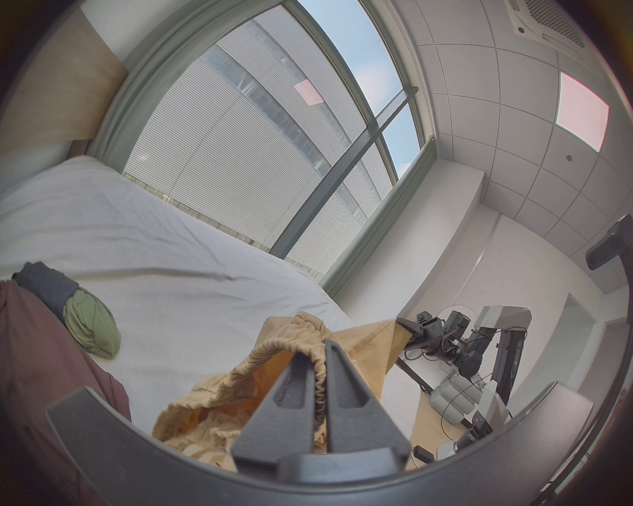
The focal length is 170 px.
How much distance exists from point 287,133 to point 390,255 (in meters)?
1.77

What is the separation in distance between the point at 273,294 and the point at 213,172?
0.90 metres

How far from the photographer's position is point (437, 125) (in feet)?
5.38

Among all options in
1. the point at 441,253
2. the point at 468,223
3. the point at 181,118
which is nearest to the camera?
the point at 181,118

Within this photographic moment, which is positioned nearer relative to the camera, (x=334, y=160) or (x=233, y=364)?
(x=233, y=364)

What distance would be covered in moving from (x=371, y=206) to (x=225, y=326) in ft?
6.59

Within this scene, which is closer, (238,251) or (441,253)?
(238,251)

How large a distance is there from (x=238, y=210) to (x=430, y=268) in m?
2.07

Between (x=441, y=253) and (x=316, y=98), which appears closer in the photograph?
(x=316, y=98)

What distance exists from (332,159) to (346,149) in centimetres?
20.2

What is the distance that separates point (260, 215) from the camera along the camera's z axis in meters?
1.36

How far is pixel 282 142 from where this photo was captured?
3.776ft

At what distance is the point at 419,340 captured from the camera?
31.6 cm

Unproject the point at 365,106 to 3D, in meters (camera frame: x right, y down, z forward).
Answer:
(0.472, -1.400, 1.280)

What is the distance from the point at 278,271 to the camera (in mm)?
1168

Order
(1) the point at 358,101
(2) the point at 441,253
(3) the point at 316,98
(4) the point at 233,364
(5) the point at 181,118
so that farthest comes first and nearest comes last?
1. (2) the point at 441,253
2. (1) the point at 358,101
3. (3) the point at 316,98
4. (5) the point at 181,118
5. (4) the point at 233,364

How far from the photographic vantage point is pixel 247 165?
3.592 ft

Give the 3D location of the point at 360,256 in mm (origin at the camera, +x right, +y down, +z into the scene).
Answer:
(554, 40, 2091)

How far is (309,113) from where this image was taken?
1126 millimetres

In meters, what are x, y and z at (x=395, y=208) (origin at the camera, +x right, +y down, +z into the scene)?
(1.027, -0.579, 2.060)

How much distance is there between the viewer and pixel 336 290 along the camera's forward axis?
2138 mm

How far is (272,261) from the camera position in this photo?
128.1 cm

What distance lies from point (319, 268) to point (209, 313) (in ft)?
5.36
